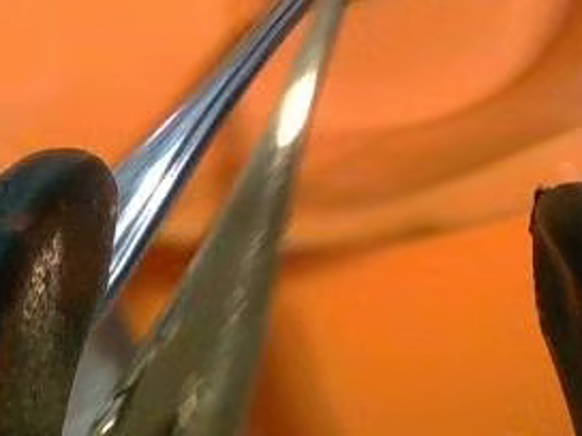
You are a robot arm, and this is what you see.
Question: I need to know: is the gold-toned spoon at pixel x=272, y=163 nearer the camera than the spot at x=54, y=165 is? (Y/N)
Answer: N

Question: What depth does the camera see the spot at x=478, y=82 at in centimeters? Reply in plain English.
Answer: Roughly 19.0 cm from the viewpoint.

Question: how far the spot at x=54, y=165 from the gold-toned spoon at pixel x=272, y=163
In centimeters, please. Reply in plain English.
Answer: Best guess: 4.7 cm.

Question: What's the camera's distance to the spot at x=84, y=321 in centimeters? Reply in plain English.
Answer: It's 9.8 cm away.

Question: Estimate the extra distance from the camera to the spot at x=274, y=272 compared with the spot at x=570, y=360. In centimeters, please. Reply in plain English.
Answer: 2.8 cm more distance.

Question: how far away is the spot at x=182, y=400 from the camera in this shot
In centimeters, please. Reply in plain English.
Answer: Around 10.6 cm.

Question: the depth at the spot at x=176, y=426 in centimeters? Reply in plain English.
Answer: Close to 10.5 cm.

